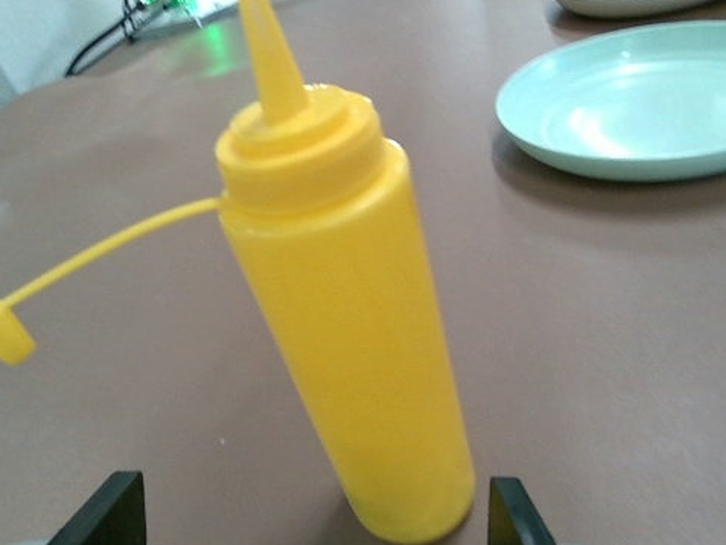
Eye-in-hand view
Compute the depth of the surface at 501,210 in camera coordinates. From the viewpoint of this photo, the surface at 501,210 is 34.8cm away.
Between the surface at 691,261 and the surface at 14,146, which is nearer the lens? Between the surface at 14,146 and the surface at 691,261, the one closer to the camera is the surface at 691,261.
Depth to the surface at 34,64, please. The surface at 34,64 has a depth from the camera of 107.8cm.
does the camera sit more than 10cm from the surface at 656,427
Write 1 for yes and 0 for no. 1
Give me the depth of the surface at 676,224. Measured from the camera, the surface at 676,224 is 29.9cm away.
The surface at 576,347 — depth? The distance between the camera and the surface at 576,347 comes out to 25.3cm.
